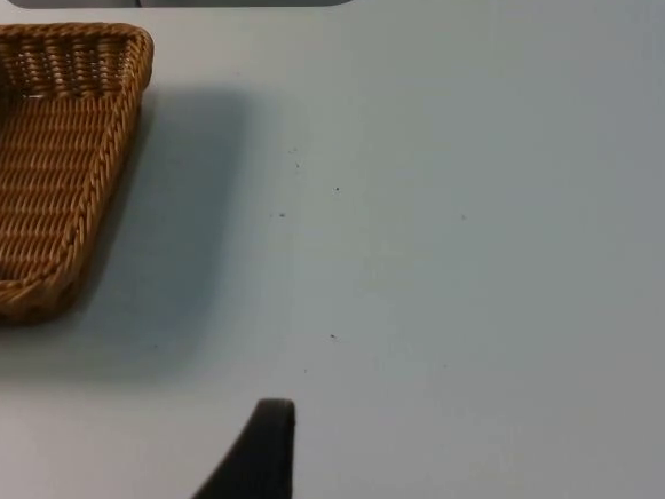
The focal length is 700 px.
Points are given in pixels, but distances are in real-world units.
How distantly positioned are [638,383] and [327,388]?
0.599 feet

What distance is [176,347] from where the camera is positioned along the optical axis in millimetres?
452

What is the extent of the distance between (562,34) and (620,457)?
1.419ft

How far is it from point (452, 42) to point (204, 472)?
1.536 ft

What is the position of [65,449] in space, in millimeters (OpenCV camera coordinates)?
(-156, 117, 408)

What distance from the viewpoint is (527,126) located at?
584 mm

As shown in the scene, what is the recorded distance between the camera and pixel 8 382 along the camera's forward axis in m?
0.442

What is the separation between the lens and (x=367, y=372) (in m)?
0.431

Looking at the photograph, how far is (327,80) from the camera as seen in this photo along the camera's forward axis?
64.5cm

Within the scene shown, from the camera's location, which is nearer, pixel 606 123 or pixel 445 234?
pixel 445 234

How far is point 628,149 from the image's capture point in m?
0.557

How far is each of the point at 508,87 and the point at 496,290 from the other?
23.3 cm

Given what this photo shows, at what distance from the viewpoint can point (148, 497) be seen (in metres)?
0.385

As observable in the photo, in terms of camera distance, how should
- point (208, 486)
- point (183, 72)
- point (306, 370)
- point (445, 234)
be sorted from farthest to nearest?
point (183, 72), point (445, 234), point (306, 370), point (208, 486)

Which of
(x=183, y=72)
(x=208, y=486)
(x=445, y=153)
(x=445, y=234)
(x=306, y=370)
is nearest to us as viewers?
(x=208, y=486)

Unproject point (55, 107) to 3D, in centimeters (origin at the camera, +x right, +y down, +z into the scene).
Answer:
(-24.8, -12.8, 62.9)

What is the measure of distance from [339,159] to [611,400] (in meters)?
0.275

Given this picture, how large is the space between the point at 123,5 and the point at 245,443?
32.98 inches

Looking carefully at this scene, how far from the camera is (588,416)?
40.3 cm

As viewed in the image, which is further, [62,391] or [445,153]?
[445,153]

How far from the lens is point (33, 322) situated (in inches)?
18.59

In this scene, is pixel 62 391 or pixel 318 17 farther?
pixel 318 17

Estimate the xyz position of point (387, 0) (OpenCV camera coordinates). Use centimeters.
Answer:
(5.7, -25.9, 73.7)
